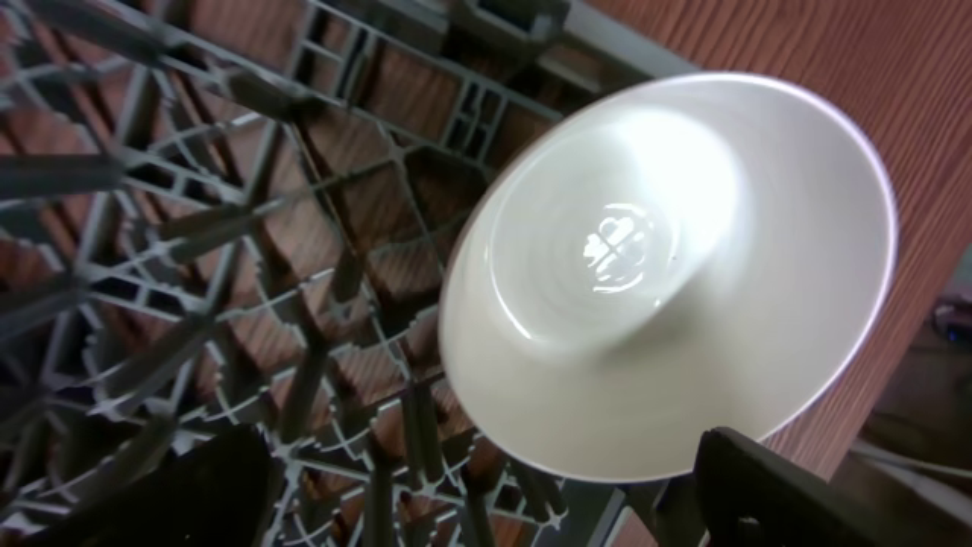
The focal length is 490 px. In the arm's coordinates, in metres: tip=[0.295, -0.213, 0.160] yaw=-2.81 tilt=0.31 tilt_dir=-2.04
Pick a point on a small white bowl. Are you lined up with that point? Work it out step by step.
Small white bowl: at (673, 265)
Spot straight below the gripper: (449, 373)
Error right in the image ~ 0.086 m
Error up in the image ~ 0.019 m
Image right, in the arm's axes = (cos(yaw), sin(yaw)) = (cos(-2.81), sin(-2.81)) = (-0.946, -0.326)
Image up, in the arm's axes = (-sin(yaw), cos(yaw)) = (0.326, -0.946)
Move = error right * image right + error up * image up = 0.086 * (-0.946, -0.326) + 0.019 * (0.326, -0.946) = (-0.075, -0.046) m
Target = tip + move = (0.295, -0.213) + (-0.075, -0.046) = (0.220, -0.259) m
Length of the move = sqrt((-0.075)**2 + (-0.046)**2) = 0.088 m
Lined up (within 0.02 m)? 0.088 >= 0.02, so no
